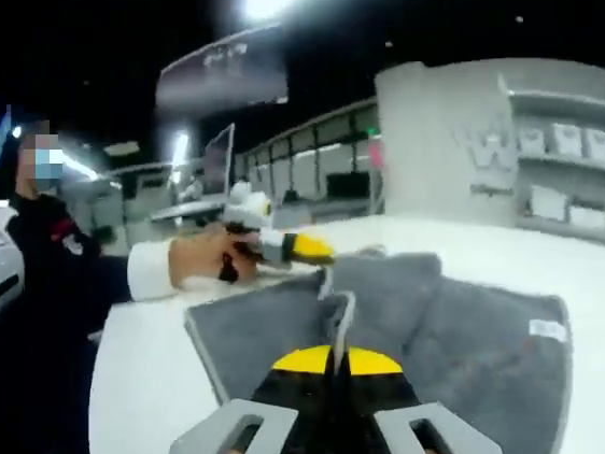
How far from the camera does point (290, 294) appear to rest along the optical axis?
0.978 ft

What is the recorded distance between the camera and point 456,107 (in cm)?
213.8

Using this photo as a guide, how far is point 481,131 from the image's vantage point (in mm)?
2008

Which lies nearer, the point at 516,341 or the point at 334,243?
the point at 516,341

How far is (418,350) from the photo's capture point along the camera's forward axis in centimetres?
16.0

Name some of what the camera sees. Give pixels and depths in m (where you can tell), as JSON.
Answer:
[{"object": "small white label", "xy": [546, 328]}, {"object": "towel", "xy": [478, 352], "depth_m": 0.133}]

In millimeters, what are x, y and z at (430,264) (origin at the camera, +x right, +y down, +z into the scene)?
(186, 53, 294)

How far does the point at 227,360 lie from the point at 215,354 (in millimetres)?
17

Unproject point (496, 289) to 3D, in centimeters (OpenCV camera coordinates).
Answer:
(27.7, 8.7, 23.0)

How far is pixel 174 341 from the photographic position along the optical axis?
19.9 centimetres

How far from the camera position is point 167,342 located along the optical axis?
0.640ft

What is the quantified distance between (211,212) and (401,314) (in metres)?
0.59

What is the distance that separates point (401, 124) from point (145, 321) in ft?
10.75

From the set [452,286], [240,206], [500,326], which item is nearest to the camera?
[500,326]

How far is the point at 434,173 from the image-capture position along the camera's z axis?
256.1 centimetres

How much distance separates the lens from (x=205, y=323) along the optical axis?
22.9cm

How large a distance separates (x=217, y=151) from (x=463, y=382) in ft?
2.80

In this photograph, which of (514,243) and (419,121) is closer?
(514,243)
